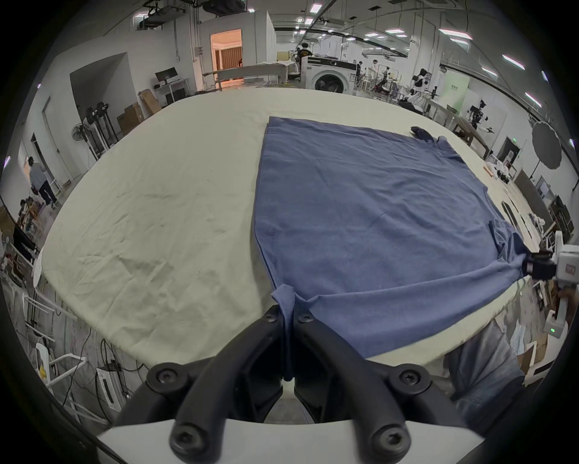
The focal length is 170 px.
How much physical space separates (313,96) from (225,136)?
55.1 cm

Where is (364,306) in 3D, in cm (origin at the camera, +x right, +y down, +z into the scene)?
(6.9, 7.0, 14.1)

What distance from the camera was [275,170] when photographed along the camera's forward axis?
23.6cm

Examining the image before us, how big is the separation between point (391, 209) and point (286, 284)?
16.9 centimetres

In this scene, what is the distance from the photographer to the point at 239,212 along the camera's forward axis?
0.189 m

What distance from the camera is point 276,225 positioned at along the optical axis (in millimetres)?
178

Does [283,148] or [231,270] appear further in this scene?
[283,148]

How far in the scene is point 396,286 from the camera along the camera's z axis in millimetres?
152

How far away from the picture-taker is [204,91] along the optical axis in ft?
13.223

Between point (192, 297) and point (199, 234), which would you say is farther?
point (199, 234)

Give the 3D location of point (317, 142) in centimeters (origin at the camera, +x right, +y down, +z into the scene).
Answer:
(5.1, -17.1, 29.4)

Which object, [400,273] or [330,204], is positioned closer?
[400,273]

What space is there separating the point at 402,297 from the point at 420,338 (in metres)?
0.054

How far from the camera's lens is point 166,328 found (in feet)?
0.372

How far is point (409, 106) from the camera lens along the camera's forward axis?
3.020 metres

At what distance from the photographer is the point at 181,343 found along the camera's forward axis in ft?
0.361

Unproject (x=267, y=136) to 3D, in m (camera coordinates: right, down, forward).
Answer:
(-0.044, -0.185, 0.297)

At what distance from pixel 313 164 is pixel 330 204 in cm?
8.6

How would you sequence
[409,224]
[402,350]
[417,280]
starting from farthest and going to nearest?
[409,224], [417,280], [402,350]

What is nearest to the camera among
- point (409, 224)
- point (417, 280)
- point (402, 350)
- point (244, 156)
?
point (402, 350)

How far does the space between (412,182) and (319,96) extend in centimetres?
65.6

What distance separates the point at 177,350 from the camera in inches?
4.21

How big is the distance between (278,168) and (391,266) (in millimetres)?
200
